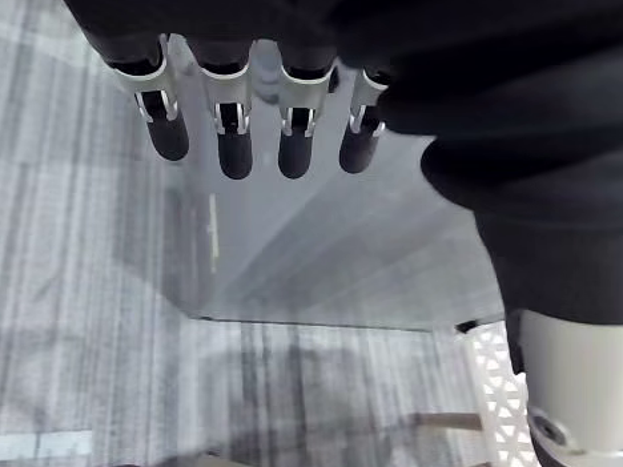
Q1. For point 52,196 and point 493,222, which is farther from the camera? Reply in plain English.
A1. Point 52,196, by depth.

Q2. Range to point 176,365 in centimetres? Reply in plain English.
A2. It's 61.7 centimeters away.

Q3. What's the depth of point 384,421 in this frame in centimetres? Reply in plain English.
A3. It's 73.3 centimeters away.

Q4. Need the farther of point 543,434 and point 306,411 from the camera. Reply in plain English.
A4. point 306,411

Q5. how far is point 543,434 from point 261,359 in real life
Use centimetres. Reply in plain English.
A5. The distance is about 56.2 centimeters.

